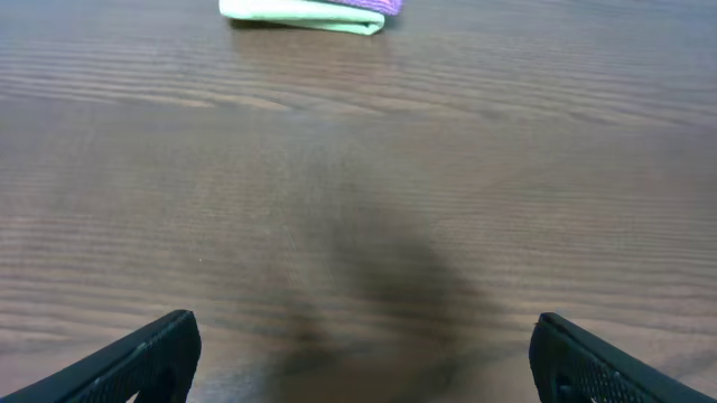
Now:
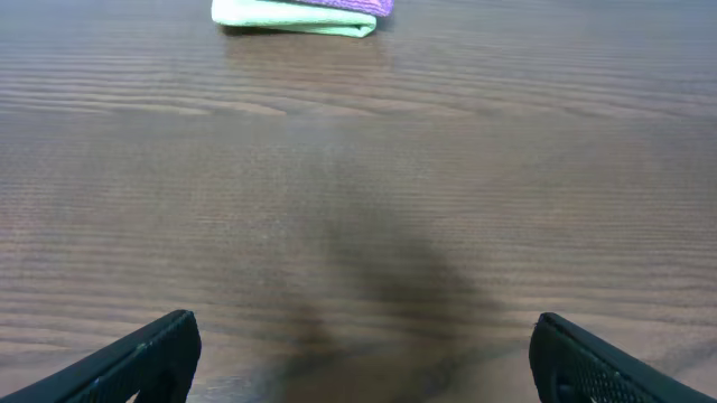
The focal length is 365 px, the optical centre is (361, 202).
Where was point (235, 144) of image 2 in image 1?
[240, 139]
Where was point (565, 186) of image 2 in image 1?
[569, 191]
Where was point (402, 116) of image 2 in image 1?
[408, 116]
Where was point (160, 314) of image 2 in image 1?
[161, 307]
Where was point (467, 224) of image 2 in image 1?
[470, 226]
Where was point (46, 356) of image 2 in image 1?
[45, 345]
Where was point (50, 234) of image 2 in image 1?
[52, 222]
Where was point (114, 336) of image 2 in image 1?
[115, 327]
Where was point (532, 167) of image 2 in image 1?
[537, 171]
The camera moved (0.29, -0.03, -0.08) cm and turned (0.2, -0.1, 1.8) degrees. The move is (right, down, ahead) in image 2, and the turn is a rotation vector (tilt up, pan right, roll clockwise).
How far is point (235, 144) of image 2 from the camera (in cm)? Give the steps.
In image 1: (240, 139)
Lens distortion: small
Without the rotation = (240, 139) rotated by (-0.2, 0.1, -1.8) degrees = (239, 144)
Shift in x = 239 - 235 = 4 px, too small to triangulate
Estimated depth ≈ 27.3 cm
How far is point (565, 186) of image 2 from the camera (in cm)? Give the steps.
In image 1: (569, 191)
Lens distortion: small
Without the rotation = (569, 191) rotated by (-0.2, 0.1, -1.8) degrees = (569, 186)
Shift in x = 569 - 565 = 4 px, too small to triangulate
Estimated depth ≈ 26.3 cm
